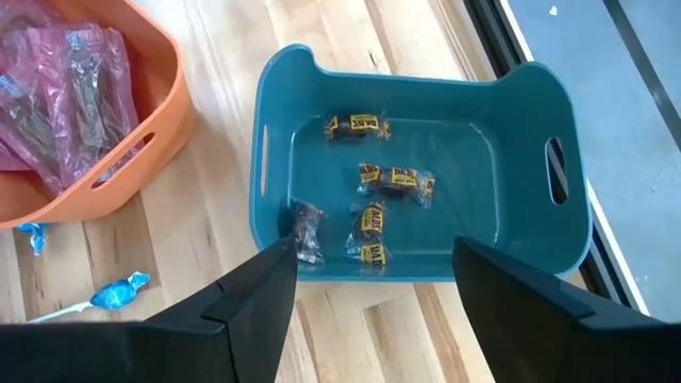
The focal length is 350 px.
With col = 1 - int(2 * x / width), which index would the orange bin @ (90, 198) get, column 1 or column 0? Column 1.
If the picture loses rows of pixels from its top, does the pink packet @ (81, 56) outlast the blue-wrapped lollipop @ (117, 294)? No.
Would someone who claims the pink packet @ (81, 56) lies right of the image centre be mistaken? Yes.
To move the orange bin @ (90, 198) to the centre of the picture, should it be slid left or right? Right.
